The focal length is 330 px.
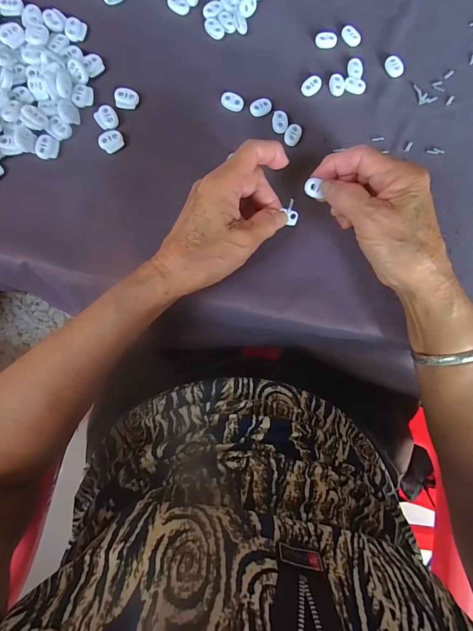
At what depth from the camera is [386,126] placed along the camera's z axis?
0.34 m

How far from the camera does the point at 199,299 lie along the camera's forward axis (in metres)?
0.29

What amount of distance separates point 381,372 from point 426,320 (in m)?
0.13

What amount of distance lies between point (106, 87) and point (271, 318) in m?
0.27

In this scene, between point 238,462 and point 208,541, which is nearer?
point 208,541

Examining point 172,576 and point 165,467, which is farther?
point 165,467

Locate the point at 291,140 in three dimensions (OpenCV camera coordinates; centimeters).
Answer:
(5.5, -17.4, 32.7)

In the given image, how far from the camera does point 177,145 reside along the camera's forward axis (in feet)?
1.06

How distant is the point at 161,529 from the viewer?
19.2 cm

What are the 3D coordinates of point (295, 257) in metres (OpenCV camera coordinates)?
(0.056, -0.055, 0.308)

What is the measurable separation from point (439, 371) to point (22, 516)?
1.143ft

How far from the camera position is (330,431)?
0.29 m

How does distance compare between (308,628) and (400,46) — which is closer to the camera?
(308,628)

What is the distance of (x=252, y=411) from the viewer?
28.7 cm

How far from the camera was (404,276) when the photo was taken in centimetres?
24.8

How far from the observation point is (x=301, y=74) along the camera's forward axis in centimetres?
33.6

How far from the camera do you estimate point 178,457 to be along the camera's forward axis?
0.26 metres

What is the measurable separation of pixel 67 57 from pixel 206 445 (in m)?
0.38

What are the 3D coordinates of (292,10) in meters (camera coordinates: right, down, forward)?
(0.060, -0.324, 0.348)

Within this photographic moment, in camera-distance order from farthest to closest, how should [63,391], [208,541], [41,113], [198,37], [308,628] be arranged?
1. [198,37]
2. [41,113]
3. [63,391]
4. [208,541]
5. [308,628]

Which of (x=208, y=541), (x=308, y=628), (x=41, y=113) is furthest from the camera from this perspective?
(x=41, y=113)

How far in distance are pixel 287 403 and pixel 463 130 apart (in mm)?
344

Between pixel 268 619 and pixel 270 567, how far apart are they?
1.00 inches
